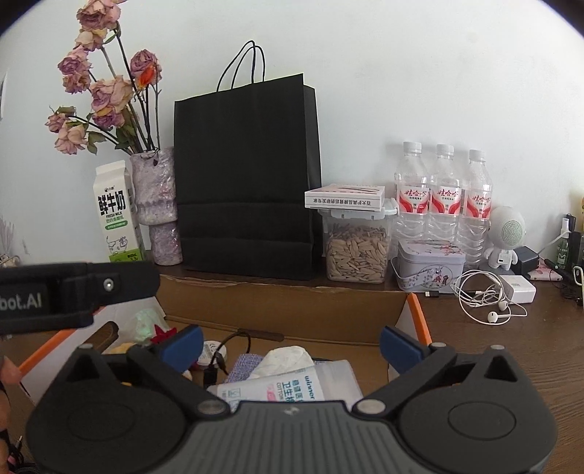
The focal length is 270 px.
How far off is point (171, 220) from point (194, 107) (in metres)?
0.219

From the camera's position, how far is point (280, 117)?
0.357 meters

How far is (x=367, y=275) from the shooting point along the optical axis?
413 mm

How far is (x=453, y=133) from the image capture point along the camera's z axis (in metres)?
0.389

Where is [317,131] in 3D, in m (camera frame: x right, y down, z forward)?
(0.041, -0.223, 0.419)

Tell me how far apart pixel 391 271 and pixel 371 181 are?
17.0cm

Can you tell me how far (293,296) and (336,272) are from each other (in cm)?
16.2

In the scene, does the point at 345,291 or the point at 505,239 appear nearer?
the point at 345,291

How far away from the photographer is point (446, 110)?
1.231 feet

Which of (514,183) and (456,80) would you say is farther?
(514,183)

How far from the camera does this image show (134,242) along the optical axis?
1.580 ft

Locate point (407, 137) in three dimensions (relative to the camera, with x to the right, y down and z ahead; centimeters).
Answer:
(20.6, -22.5, 41.8)

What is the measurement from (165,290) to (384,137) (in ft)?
1.417

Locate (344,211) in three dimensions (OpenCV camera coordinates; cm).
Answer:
(7.2, -7.2, 36.8)

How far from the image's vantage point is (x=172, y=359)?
92 mm

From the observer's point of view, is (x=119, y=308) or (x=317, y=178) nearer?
(x=119, y=308)

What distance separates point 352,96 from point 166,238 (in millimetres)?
449

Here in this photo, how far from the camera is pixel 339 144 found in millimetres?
456

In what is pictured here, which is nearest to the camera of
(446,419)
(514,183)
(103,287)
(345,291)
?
(446,419)

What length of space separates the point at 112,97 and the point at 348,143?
1.410 feet

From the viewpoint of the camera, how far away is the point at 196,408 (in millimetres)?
53

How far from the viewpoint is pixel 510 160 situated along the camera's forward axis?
1.213 feet

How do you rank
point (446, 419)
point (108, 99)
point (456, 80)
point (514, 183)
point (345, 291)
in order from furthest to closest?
point (514, 183) > point (456, 80) > point (108, 99) > point (345, 291) > point (446, 419)
